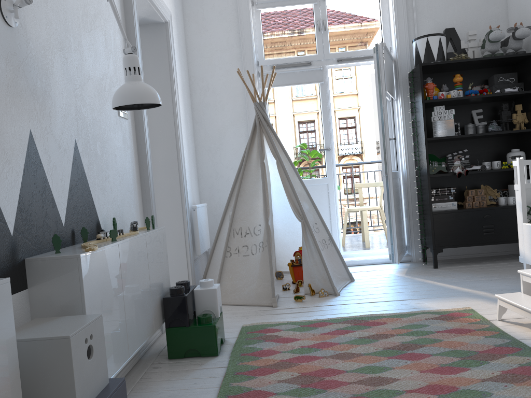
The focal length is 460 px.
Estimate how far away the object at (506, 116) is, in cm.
389.5
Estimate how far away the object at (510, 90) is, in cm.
376.4
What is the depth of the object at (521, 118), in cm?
382.9
